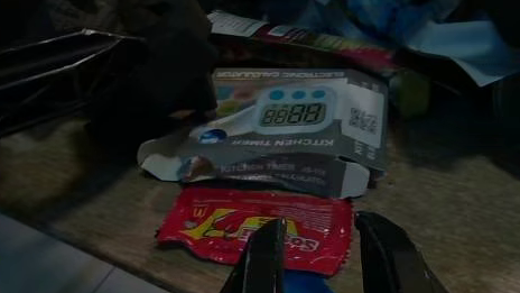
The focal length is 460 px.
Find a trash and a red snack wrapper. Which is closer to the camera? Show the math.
Trash: pixel (302, 130), depth ≈ 21.6 cm
Red snack wrapper: pixel (214, 221), depth ≈ 19.5 cm
Comparison: 19.5 < 21.6
Closer: red snack wrapper
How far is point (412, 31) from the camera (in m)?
0.228
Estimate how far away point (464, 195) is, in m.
0.195
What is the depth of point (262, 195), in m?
0.201
